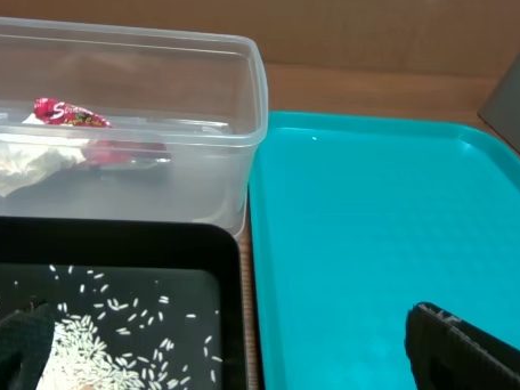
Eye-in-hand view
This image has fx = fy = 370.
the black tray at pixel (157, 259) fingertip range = 18.3cm
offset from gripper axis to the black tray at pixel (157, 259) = 5.3cm to the left, 9.4cm down
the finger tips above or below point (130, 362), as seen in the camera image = above
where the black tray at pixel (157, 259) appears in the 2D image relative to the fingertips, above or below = above
